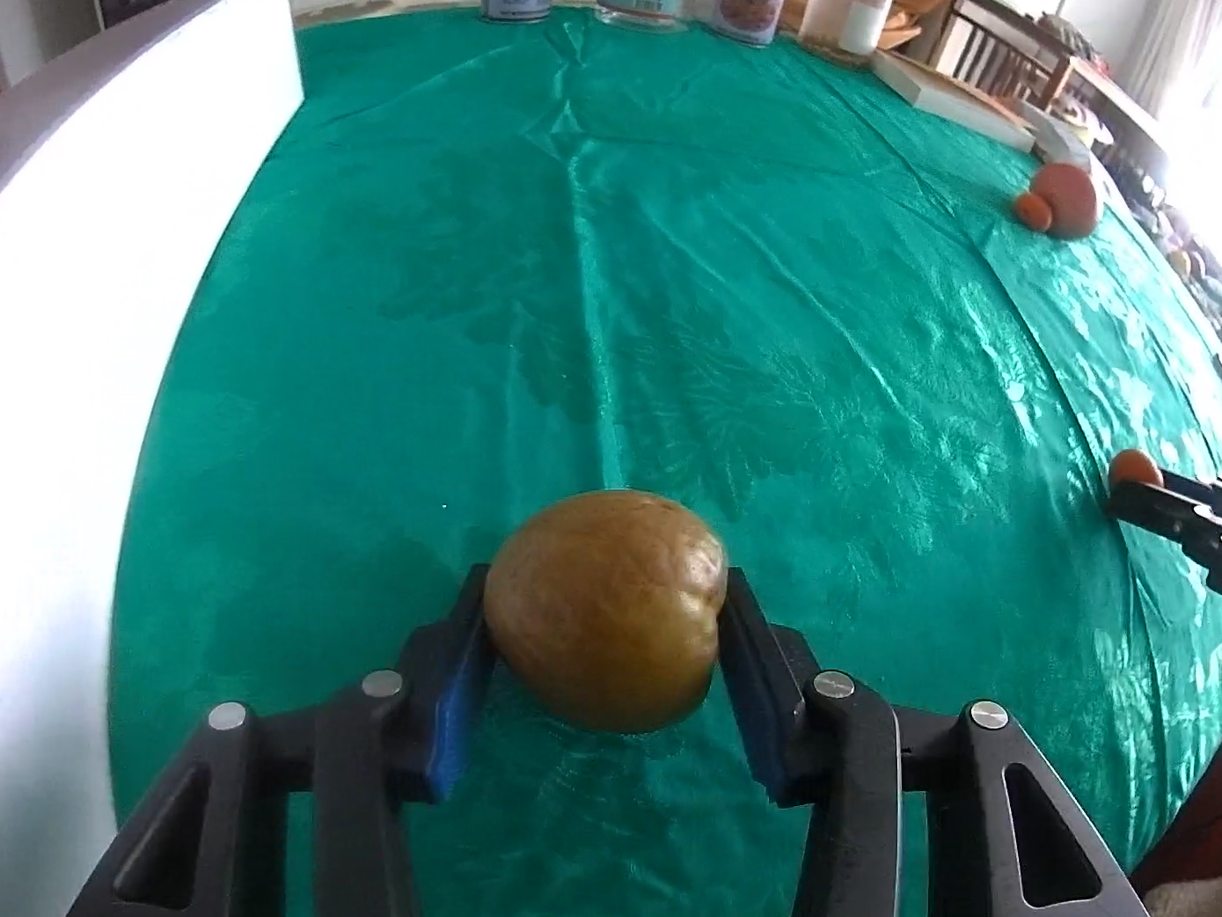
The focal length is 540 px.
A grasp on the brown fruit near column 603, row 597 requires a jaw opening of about 4.4 cm.
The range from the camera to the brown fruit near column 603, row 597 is 9.1 cm.
